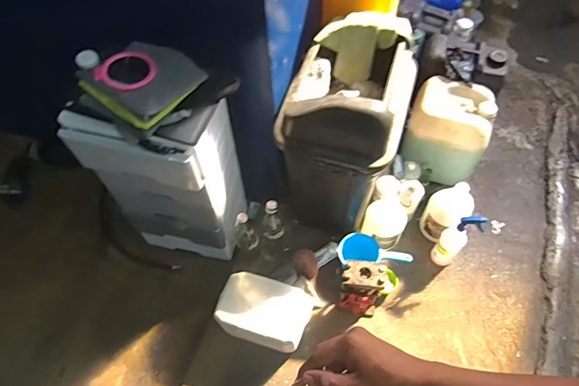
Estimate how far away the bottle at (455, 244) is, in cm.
152.2
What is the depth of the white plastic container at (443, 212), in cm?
155.8
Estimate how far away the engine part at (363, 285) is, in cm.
144.4
